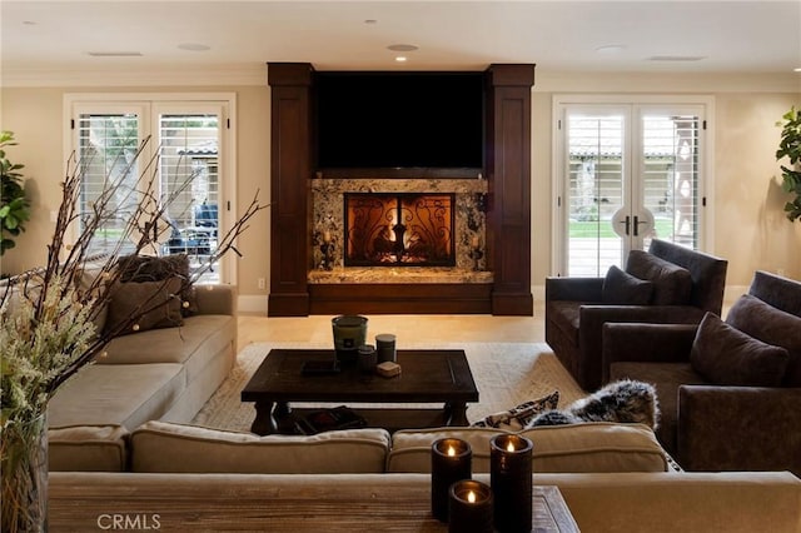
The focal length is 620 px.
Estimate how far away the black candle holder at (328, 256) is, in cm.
708.2
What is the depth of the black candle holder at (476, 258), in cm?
715.6
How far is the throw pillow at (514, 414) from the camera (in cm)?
180.7
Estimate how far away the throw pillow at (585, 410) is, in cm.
164.7
